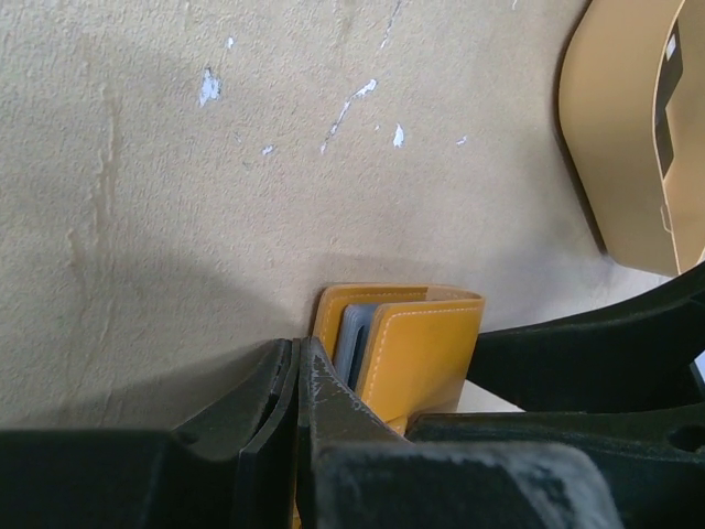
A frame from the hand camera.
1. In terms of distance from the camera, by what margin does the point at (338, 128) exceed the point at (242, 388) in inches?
1.9
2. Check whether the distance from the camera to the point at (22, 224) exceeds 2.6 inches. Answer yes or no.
yes
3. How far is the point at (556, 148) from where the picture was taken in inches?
9.6
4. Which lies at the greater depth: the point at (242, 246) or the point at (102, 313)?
point at (242, 246)
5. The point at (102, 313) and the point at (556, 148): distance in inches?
8.7
